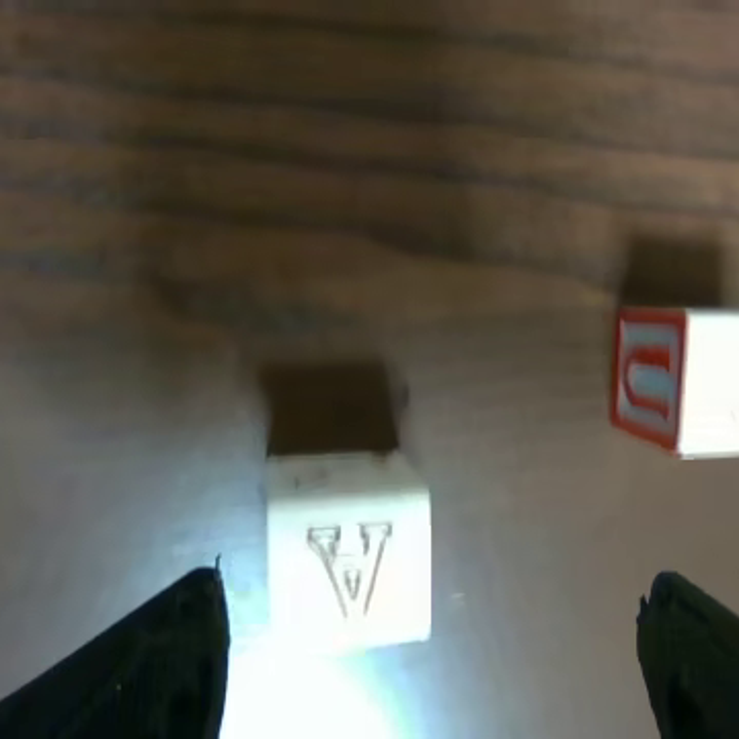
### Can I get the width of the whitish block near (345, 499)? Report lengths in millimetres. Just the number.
29

